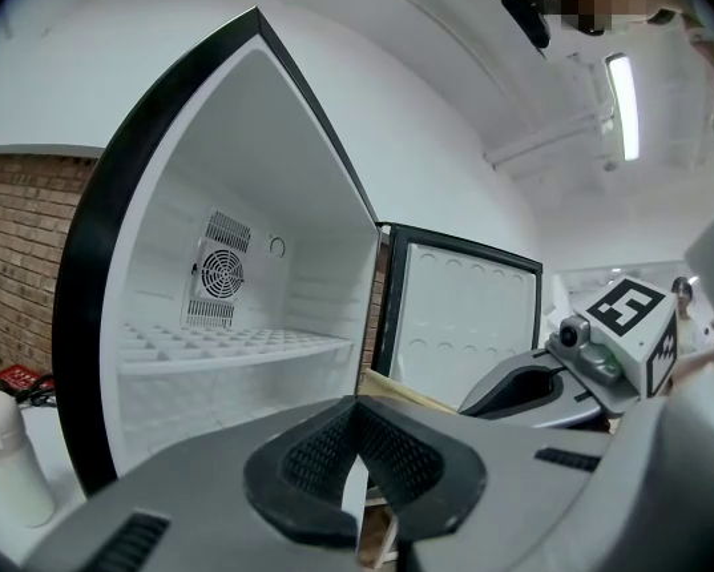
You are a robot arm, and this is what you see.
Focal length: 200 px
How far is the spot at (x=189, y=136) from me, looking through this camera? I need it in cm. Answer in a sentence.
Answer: The spot at (x=189, y=136) is at a depth of 16.5 centimetres.
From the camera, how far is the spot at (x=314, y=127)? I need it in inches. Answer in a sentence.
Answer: The distance from the camera to the spot at (x=314, y=127) is 6.8 inches.
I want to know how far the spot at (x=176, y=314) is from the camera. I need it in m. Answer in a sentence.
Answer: The z-distance from the camera to the spot at (x=176, y=314) is 0.233 metres.
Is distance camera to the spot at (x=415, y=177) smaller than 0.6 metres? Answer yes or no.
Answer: No.
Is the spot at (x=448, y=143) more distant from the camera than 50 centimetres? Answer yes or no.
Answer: Yes.
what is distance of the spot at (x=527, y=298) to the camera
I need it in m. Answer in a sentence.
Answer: Looking through the camera, the spot at (x=527, y=298) is about 0.409 metres away.
